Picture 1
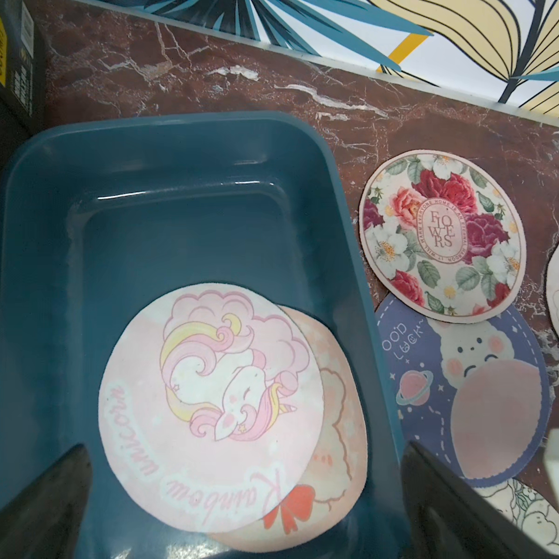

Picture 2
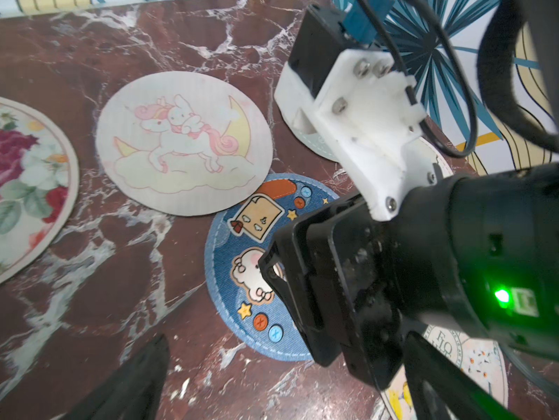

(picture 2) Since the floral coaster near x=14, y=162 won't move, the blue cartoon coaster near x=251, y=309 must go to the left in the image to meet it.
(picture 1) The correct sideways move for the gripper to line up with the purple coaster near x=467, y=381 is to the right.
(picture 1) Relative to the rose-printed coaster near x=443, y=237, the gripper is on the left.
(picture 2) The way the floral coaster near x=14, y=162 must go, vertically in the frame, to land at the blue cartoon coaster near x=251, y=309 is down.
